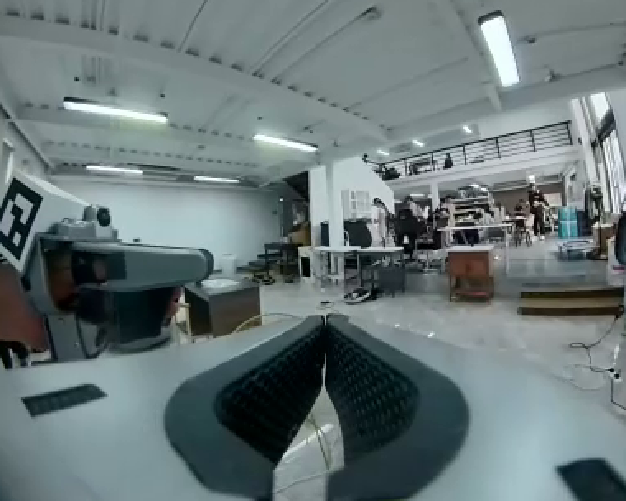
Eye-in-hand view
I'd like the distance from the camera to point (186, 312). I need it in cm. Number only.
194.2
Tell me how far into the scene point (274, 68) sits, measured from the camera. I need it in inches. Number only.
82.3
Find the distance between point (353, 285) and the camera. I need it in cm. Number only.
478.4
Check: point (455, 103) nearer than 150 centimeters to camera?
No.
